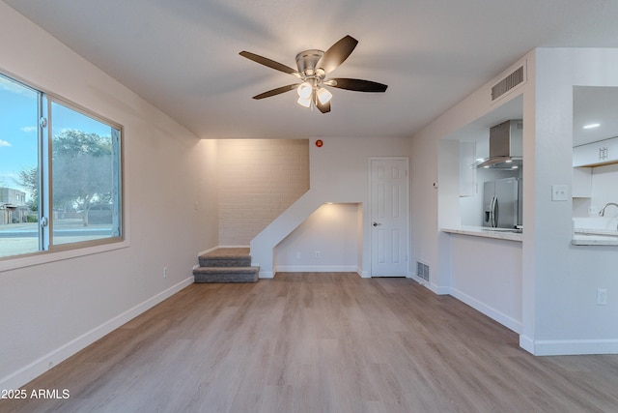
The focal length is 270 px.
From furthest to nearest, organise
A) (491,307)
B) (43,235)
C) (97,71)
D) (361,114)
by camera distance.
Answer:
(361,114) → (491,307) → (97,71) → (43,235)

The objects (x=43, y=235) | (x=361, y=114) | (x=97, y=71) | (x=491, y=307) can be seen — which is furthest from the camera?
(x=361, y=114)

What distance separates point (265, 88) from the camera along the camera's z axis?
9.52 feet

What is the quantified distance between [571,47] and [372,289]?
3439 millimetres

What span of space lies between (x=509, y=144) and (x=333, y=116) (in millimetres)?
2184

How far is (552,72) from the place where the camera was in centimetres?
225

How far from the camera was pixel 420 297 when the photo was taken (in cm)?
375

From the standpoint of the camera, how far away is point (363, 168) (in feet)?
16.0

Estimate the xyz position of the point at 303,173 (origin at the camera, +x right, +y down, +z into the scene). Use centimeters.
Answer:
(-11, -69, 561)

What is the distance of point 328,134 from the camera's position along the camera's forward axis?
468 centimetres

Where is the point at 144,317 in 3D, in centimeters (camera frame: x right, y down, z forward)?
(-186, 126, 302)

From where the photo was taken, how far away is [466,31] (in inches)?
78.5

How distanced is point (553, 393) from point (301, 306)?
2.37 meters

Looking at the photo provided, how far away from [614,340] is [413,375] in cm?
185

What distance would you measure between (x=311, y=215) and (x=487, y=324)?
3.20m

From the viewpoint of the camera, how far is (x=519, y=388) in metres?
1.81

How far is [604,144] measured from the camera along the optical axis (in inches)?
168

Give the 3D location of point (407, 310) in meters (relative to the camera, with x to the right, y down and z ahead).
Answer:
(1.19, 1.27, 3.24)

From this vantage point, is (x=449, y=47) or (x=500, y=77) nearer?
(x=449, y=47)

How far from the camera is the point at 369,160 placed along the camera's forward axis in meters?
4.88

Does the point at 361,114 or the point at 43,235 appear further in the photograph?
the point at 361,114

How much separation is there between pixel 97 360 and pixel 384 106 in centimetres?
388

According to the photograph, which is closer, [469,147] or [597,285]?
[597,285]
